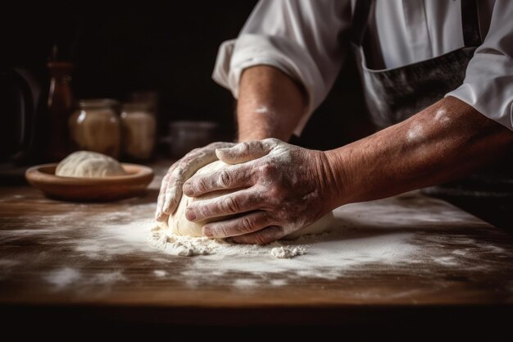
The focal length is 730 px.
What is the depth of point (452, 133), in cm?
93.1
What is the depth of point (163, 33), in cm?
174.7
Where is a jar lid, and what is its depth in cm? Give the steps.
Position in the image: (98, 103)
Opposite edges: (79, 103), (119, 102)
Size in pixels = sqrt((119 - 79)**2 + (103 - 102)**2) = 40 px
Actual size ~ 7.7 cm
Depth = focal length * actual size / size in pixels = 730 * 7.7 / 40 = 140.5 cm
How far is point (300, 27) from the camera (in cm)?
129.1
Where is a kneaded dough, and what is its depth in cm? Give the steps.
Position in the image: (197, 228)
Opposite edges: (177, 207), (331, 223)
Size in pixels = sqrt((331 - 177)**2 + (223 - 207)**2) = 155 px
Actual size ~ 20.6 cm
Depth = focal length * actual size / size in pixels = 730 * 20.6 / 155 = 97.0 cm
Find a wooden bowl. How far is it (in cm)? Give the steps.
Position in the image: (90, 184)
Opposite edges: (26, 178), (149, 183)
Size in pixels = sqrt((149 - 26)**2 + (183 - 178)**2) = 123 px
Actual size ~ 19.0 cm
Depth = focal length * actual size / size in pixels = 730 * 19.0 / 123 = 112.8 cm
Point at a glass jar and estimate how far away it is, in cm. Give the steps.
Position in the image: (97, 126)
Opposite edges: (86, 100), (107, 155)
Size in pixels = sqrt((107 - 86)**2 + (155 - 100)**2) = 59 px
Actual size ~ 11.2 cm
Depth = focal length * actual size / size in pixels = 730 * 11.2 / 59 = 138.6 cm
